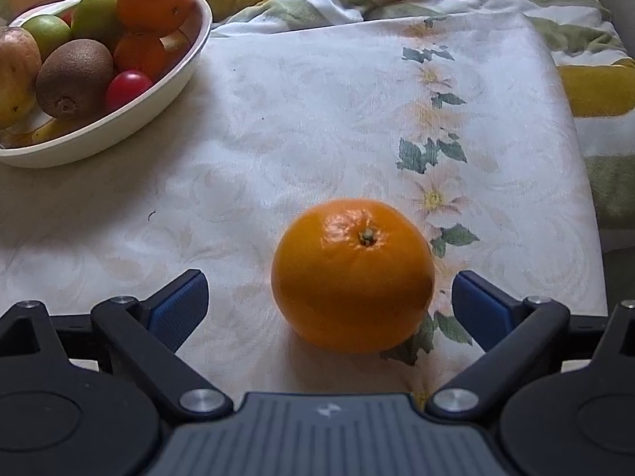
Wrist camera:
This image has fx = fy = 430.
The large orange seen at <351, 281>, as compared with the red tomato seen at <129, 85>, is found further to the right in the image.
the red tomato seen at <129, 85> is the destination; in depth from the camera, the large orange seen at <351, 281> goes farther
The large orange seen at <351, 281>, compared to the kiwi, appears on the right side in the image.
